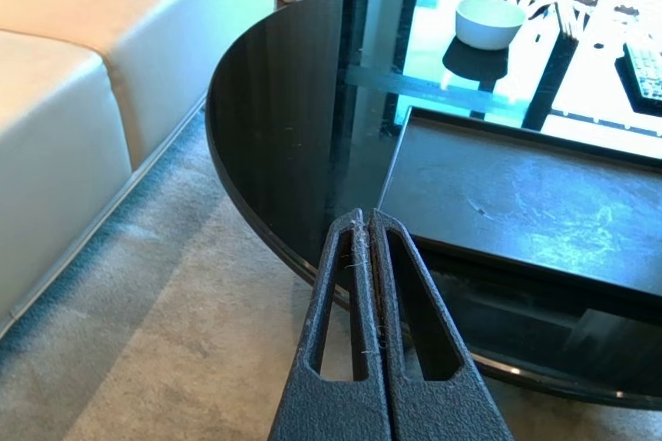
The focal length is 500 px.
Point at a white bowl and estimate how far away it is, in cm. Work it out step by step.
Location: (491, 18)
Edge pixels: (456, 18), (518, 28)
Apparent size = sqrt((518 - 456)^2 + (28 - 18)^2) = 63 px
Real size ≈ 10.2 cm
Distance = focal length * real size / apparent size = 500 * 10.2 / 63 = 81.0 cm
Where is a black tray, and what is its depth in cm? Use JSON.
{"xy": [570, 214], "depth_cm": 55.2}
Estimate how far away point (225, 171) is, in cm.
56.6
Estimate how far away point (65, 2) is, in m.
0.93
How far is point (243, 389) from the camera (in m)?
0.86
